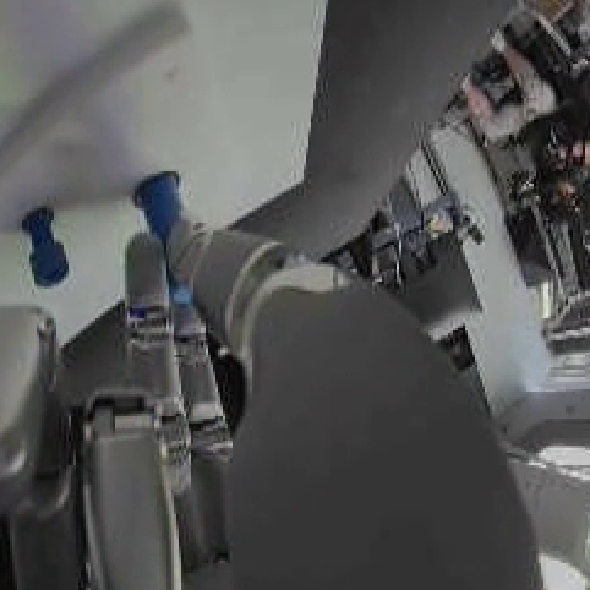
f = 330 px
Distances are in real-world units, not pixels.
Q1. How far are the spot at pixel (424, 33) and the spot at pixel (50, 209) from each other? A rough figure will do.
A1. 19 centimetres.

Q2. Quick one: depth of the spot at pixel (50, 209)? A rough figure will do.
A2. 10 centimetres.

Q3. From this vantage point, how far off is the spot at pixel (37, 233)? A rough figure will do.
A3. 9 centimetres.

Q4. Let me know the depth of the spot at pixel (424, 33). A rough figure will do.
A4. 16 centimetres.

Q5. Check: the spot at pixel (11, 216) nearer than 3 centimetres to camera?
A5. No.

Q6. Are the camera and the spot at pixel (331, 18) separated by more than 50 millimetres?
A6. Yes.

